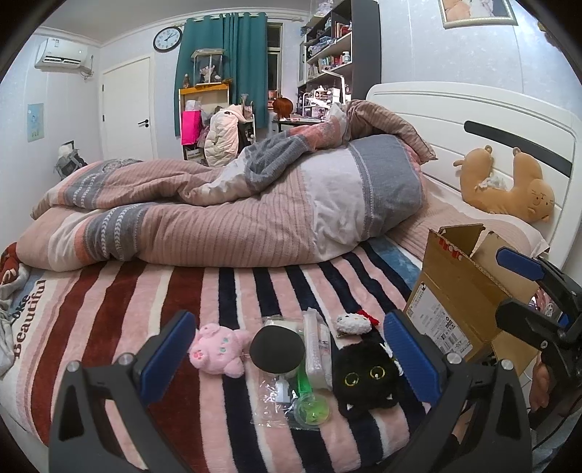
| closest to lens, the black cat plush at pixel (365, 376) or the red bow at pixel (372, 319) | black cat plush |
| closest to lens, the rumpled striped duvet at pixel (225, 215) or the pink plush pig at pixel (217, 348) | pink plush pig |
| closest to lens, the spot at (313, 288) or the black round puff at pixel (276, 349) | black round puff at pixel (276, 349) |
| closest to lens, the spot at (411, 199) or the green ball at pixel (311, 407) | green ball at pixel (311, 407) |
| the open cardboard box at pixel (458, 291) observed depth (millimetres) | 209 |
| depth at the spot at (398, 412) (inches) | 8.0 |
